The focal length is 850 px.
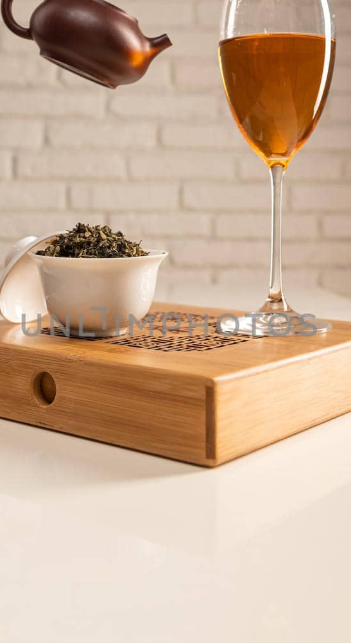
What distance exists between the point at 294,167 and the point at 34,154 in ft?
2.34

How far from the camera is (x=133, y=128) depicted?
2316 millimetres

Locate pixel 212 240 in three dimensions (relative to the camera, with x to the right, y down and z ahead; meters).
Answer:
(0.10, -0.22, 2.36)

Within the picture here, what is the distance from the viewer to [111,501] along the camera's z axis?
51 cm

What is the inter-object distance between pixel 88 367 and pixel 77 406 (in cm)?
3

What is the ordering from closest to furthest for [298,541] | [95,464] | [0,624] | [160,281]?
[0,624], [298,541], [95,464], [160,281]

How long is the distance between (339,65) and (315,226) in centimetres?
44

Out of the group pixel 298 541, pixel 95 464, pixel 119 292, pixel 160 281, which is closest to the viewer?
pixel 298 541

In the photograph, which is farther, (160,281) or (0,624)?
(160,281)

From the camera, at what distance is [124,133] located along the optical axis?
7.60 feet

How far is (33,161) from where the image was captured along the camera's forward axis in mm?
2307

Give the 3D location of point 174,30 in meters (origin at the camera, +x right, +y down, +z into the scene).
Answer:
(0.00, -0.78, 2.28)

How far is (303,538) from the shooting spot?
17.7 inches

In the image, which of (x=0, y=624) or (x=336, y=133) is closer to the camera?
(x=0, y=624)

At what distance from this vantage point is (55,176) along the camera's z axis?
7.59 feet

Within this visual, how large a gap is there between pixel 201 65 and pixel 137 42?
4.95 ft

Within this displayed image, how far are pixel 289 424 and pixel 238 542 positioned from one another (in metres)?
0.21

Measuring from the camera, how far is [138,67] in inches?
34.0

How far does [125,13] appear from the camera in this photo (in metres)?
0.85

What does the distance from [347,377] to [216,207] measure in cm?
167

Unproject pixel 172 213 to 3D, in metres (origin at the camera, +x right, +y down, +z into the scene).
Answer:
(-0.01, -0.30, 2.35)

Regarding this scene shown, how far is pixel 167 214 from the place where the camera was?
2.35m

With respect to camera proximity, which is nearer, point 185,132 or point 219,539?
point 219,539
